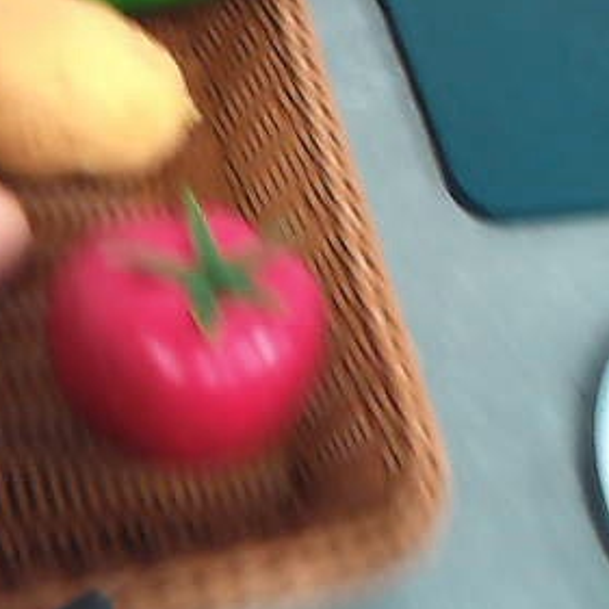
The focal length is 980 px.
From the lens, the tomato is about 27.9cm away.
The tomato has a width of 8.2cm.
